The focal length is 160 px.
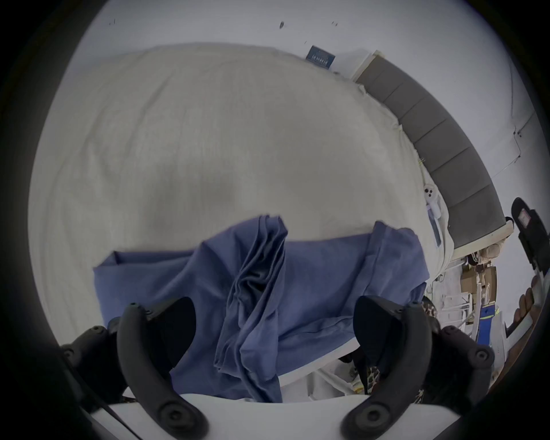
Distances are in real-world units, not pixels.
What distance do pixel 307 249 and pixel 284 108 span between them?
280mm

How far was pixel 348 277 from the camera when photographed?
17.6 centimetres

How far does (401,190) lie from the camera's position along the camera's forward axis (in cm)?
34.8

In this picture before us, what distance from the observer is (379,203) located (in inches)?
11.27

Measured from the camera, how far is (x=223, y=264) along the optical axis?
0.472ft

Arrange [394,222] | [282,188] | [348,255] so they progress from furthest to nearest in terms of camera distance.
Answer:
[394,222] → [282,188] → [348,255]

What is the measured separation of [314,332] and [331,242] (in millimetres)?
110

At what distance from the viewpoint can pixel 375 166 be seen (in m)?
0.330

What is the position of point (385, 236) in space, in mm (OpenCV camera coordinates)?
(144, 21, 180)

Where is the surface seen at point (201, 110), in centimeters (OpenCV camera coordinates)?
(-12.0, -17.9, 20.8)

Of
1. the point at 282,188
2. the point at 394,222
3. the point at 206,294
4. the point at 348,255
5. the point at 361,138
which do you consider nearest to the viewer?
the point at 206,294

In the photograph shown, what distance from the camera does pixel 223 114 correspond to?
219 mm

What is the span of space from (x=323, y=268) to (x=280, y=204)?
92 millimetres

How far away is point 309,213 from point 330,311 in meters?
0.127

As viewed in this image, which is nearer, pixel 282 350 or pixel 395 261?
pixel 282 350

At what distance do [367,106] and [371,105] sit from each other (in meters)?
0.065

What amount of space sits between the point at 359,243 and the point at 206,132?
262mm

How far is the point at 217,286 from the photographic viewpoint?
13.9 cm

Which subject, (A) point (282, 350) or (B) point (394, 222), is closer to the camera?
(A) point (282, 350)

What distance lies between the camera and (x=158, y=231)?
5.49 inches

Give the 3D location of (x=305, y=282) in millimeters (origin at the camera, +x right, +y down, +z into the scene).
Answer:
(32, 66, 162)

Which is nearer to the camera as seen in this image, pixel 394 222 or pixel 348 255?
pixel 348 255

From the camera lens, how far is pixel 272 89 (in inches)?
11.75
